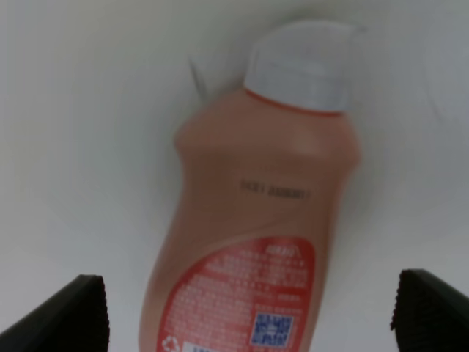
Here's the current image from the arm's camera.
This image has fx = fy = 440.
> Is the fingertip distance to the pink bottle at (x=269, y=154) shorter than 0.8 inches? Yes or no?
No.
